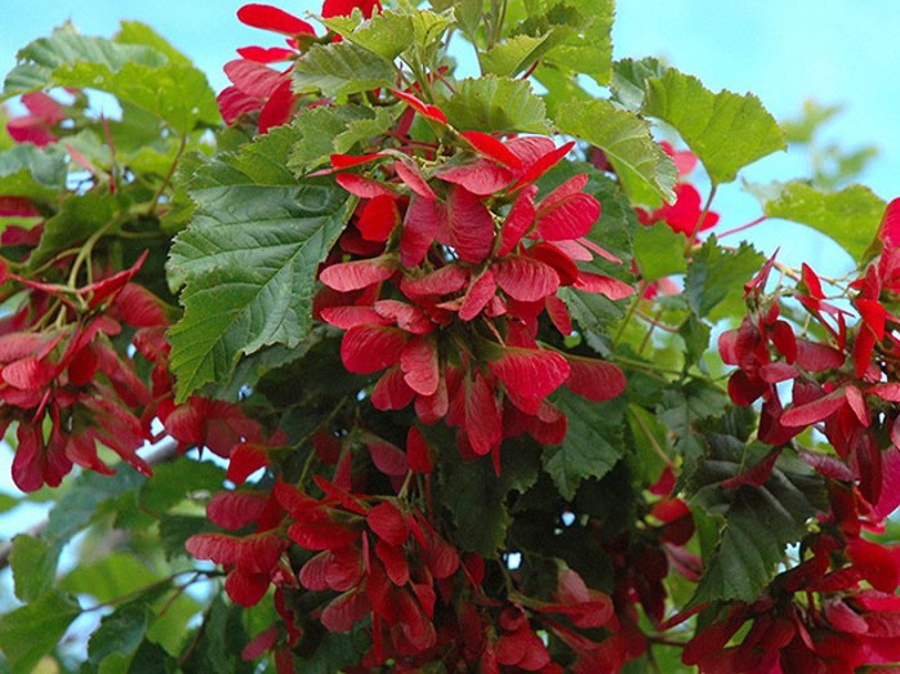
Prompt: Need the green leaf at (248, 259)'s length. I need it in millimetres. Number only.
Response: 68

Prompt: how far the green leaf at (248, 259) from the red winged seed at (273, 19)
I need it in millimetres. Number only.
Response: 67

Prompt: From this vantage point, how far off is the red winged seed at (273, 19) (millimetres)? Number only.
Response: 446

